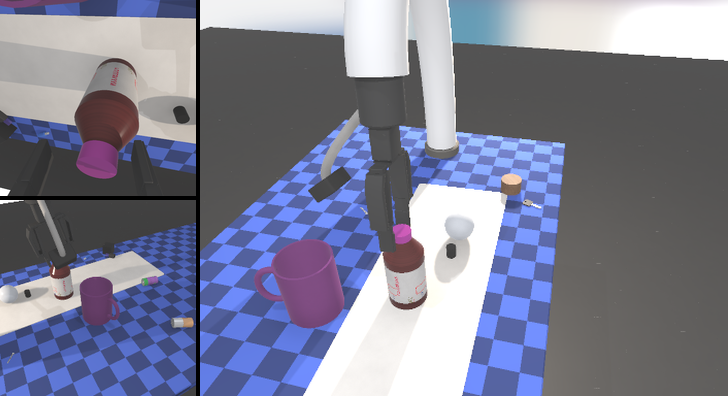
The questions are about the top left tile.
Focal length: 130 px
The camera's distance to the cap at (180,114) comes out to 19.6 centimeters.
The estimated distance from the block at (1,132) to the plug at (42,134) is 9.3 centimeters.
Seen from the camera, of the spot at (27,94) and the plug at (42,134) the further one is the plug at (42,134).
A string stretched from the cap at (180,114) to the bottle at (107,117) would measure 14.6 centimeters.
